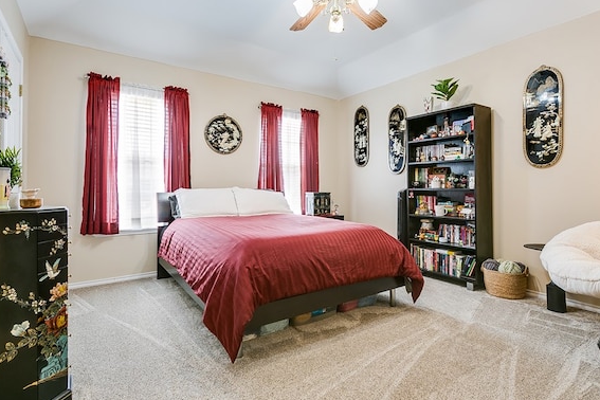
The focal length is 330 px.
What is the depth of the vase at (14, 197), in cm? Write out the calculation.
Opposite edges: (15, 185), (14, 209)
Physical span ≈ 12.0 cm
Span in the image = √((15 − 14)² + (209 − 185)²) = 24 px
Depth = focal length × physical span / span in the image = 330 × 12.0 / 24 = 165.0 cm
